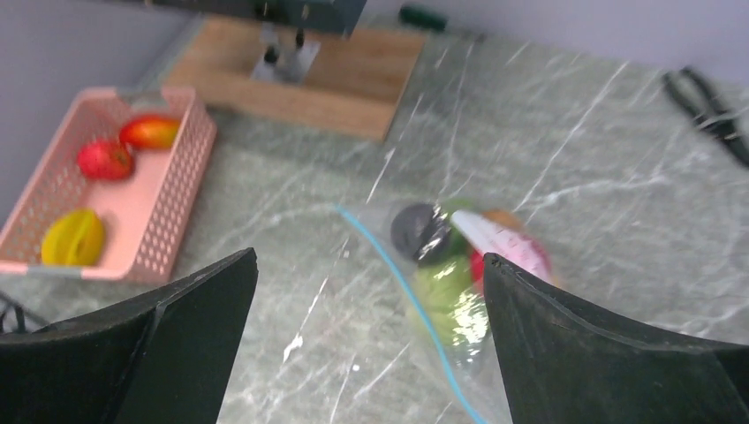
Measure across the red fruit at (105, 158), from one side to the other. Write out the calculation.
Actual span ≈ 6.1 cm
Edges: (105, 140), (105, 179)
Span in the image = 179 - 140 = 39 px
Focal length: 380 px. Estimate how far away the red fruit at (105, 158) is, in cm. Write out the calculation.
Depth = focal length * actual span / span in the image = 380 * 6.1 / 39 = 59.4 cm
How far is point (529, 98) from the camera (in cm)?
58.1
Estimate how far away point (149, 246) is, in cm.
49.0
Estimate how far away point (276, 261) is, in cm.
52.3
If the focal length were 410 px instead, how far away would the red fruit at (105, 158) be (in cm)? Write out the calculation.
Depth = focal length * actual span / span in the image = 410 * 6.1 / 39 = 64.1 cm
